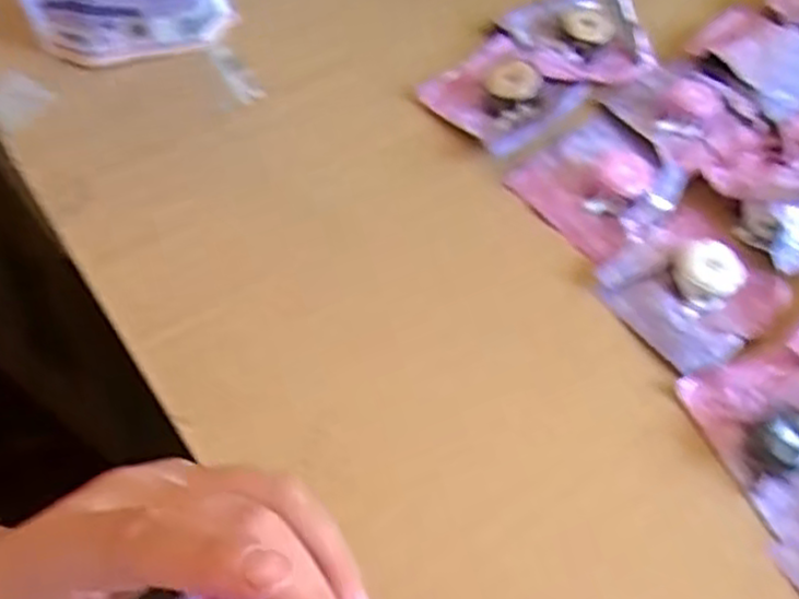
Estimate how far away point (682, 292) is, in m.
0.425
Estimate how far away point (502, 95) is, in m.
0.478
